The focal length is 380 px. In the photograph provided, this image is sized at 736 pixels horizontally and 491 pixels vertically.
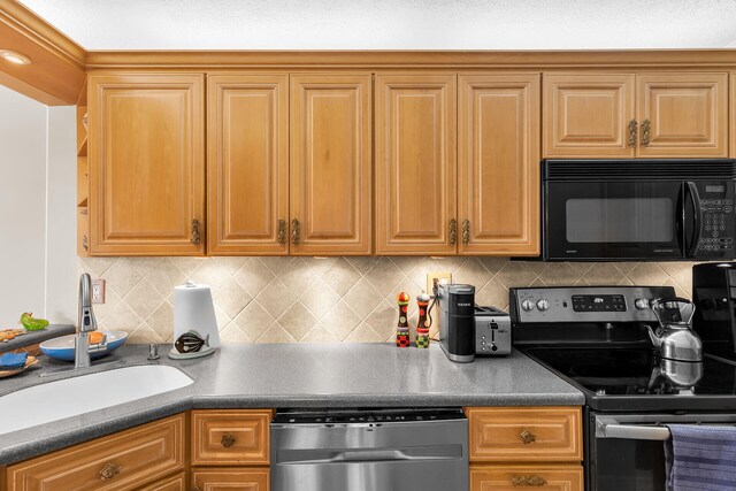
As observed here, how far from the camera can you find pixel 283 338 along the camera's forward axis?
1961 mm

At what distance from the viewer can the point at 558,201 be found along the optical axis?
1.63 m

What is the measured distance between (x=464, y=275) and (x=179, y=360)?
1406 mm

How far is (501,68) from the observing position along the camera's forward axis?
5.48 feet

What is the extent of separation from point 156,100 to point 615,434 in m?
2.14

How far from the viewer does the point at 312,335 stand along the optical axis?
1964 mm

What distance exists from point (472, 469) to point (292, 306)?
43.3 inches

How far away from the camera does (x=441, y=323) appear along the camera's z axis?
177cm

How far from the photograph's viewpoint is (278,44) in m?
1.91

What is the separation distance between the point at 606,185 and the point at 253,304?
1739 mm

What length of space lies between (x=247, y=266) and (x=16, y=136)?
1316 mm

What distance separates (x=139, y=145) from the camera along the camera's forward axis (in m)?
1.64

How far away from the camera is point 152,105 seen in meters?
1.65

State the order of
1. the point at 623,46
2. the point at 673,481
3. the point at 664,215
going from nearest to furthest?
the point at 673,481 < the point at 664,215 < the point at 623,46

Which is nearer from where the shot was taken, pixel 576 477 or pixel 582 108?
pixel 576 477

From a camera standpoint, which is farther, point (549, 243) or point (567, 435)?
point (549, 243)

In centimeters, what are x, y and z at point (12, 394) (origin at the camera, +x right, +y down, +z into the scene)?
(-126, 53, 134)

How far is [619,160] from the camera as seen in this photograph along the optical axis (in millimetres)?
1639

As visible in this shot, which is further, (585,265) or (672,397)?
(585,265)

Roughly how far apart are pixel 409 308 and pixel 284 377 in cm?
77

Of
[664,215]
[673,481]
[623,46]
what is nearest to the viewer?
[673,481]

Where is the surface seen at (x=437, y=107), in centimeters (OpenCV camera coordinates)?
(31, -61, 167)

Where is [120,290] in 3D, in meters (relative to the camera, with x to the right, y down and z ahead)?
(-1.27, 0.23, 1.94)
